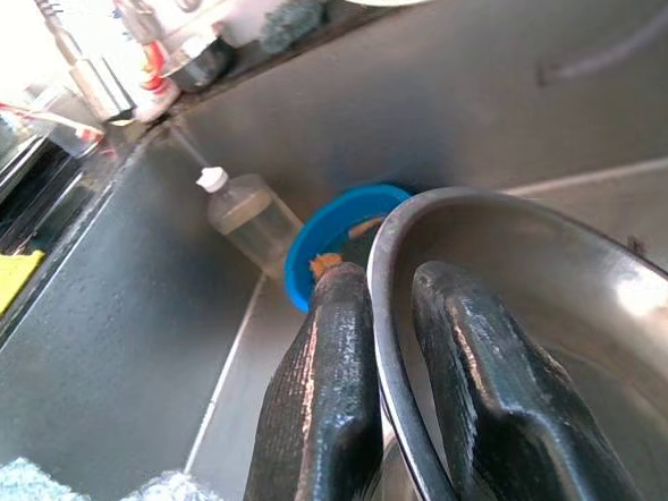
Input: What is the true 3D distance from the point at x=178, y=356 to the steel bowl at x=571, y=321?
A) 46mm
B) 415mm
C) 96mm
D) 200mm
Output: B
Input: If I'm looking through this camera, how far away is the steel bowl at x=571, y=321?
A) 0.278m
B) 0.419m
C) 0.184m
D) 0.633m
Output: C
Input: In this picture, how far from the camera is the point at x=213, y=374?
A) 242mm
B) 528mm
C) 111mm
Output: B
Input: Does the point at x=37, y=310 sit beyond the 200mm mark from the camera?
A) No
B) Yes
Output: B
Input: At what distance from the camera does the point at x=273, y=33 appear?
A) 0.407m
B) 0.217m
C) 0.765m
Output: A
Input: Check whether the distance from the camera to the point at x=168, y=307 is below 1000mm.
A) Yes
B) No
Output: A
